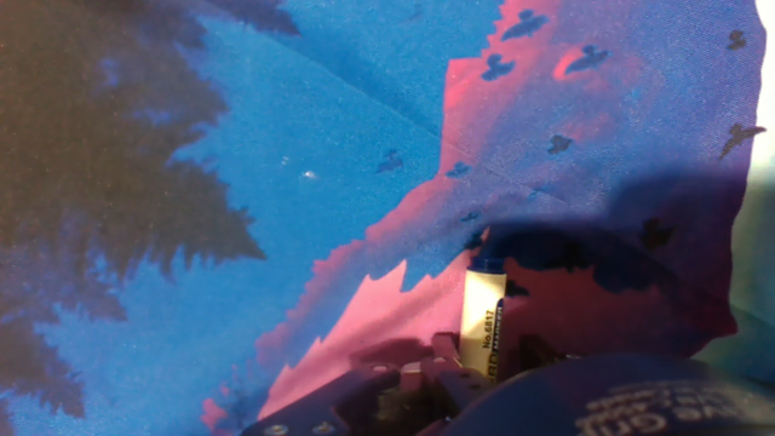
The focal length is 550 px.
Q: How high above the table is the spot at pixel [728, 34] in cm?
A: 0.0 cm
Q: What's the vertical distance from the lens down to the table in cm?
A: 21.7 cm
